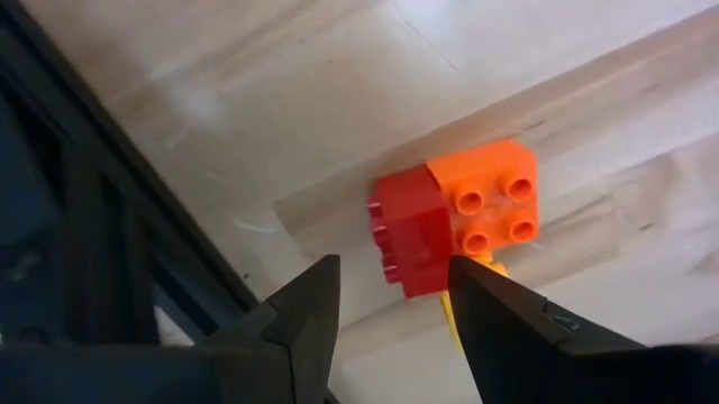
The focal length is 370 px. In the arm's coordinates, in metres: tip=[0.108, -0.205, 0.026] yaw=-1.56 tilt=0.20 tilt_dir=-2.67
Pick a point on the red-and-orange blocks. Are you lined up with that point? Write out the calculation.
Red-and-orange blocks: pixel (455, 228)
Spot straight below the gripper: (391, 248)
Gap right in the picture ≈ 0.023 m
Gap up in the picture ≈ 0.004 m
Picture right, in the arm's axes = (cos(yaw), sin(yaw)) = (cos(-1.56), sin(-1.56)) = (0.011, -1.000)
Picture up, in the arm's axes = (-sin(yaw), cos(yaw)) = (1.000, 0.011)
Move = gap right × picture right + gap up × picture up = 0.023 × (0.011, -1.000) + 0.004 × (1.000, 0.011) = (0.004, -0.023) m
Goal = tip + move = (0.108, -0.205) + (0.004, -0.023) = (0.112, -0.228) m
Distance to move = √(0.004² + (-0.023)²) = 0.023 m
Lined up (within 0.02 m)? 0.023 ≥ 0.02, so no
